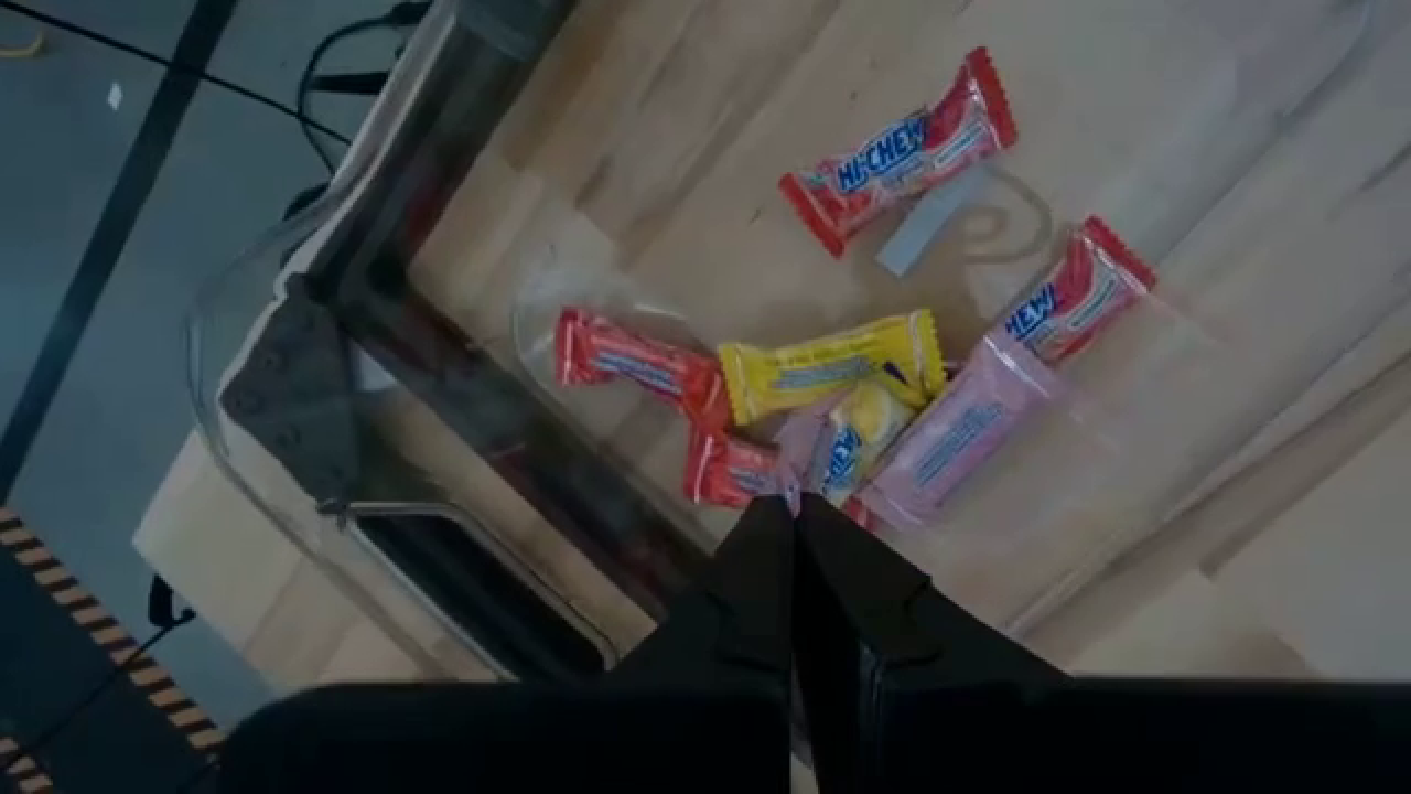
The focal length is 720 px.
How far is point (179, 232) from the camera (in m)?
1.346
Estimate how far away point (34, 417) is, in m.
1.549
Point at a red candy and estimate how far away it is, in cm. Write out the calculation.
Pixel: (949, 135)
Opposite edges: (805, 222), (1001, 91)
Size in the image = sqrt((1001 - 805)^2 + (222 - 91)^2) = 236 px
Actual size ≈ 6.2 cm
Distance = focal length * actual size / size in the image = 720 * 6.2 / 236 = 18.9 cm
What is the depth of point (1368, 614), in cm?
19.2
